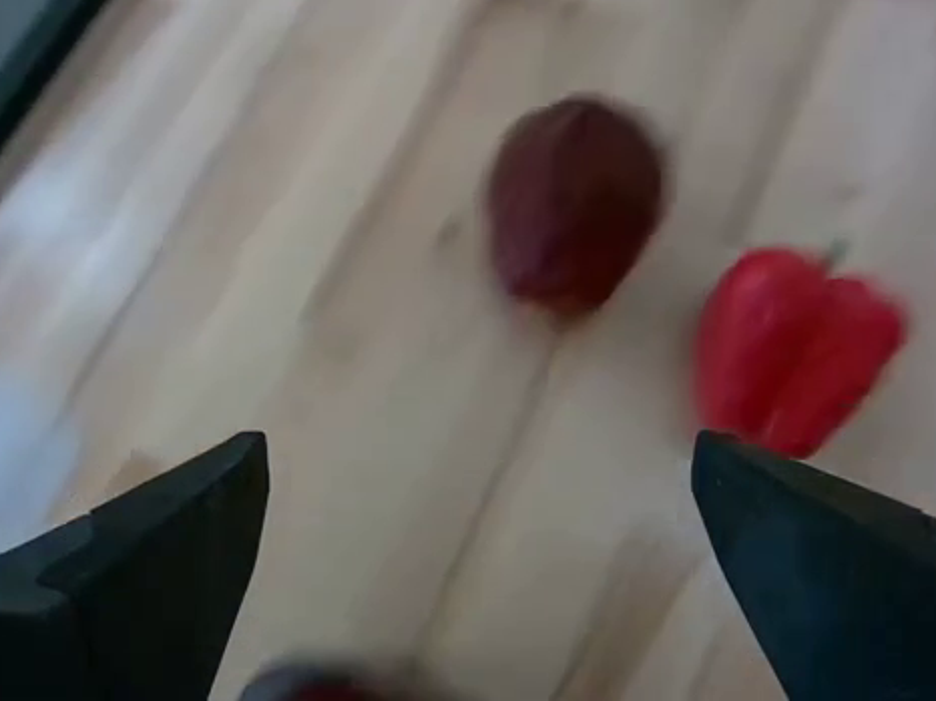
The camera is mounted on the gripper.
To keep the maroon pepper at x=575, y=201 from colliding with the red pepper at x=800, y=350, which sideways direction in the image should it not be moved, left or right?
Right.

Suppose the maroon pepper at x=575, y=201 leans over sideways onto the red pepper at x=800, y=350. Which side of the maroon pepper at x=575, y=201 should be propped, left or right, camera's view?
Right.

